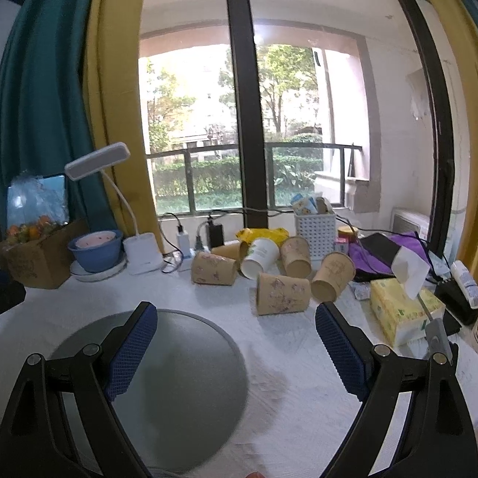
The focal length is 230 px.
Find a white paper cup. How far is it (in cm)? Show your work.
Location: (260, 257)
Edges: (247, 278), (271, 240)
Apparent size = √((271 - 247)² + (278 - 240)²) = 45 px
True size ≈ 10.1 cm
Distance = focal length · true size / apparent size = 230 · 10.1 / 45 = 51.6 cm
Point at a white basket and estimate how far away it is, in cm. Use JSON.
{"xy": [315, 227], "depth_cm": 50.9}
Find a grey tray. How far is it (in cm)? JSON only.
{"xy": [181, 390], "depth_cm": 22.8}
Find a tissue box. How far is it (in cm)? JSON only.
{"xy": [405, 313], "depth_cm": 23.1}
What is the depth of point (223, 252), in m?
0.502
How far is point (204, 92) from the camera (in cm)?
179.4
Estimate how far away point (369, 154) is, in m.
1.793
